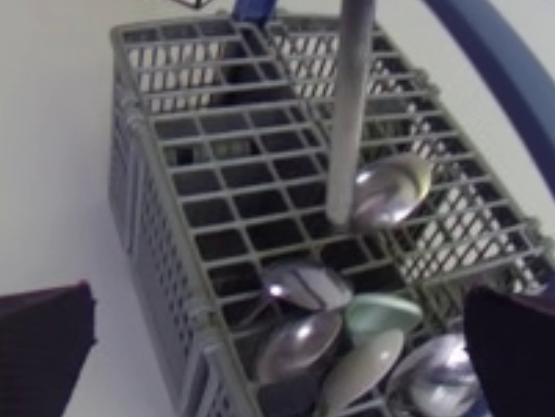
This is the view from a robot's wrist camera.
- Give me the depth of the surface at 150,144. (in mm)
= 242
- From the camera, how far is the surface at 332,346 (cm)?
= 18.1
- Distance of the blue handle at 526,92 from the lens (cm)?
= 15.2
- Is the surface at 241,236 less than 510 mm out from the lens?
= Yes
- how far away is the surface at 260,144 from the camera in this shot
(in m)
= 0.255
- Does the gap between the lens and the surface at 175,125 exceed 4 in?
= Yes
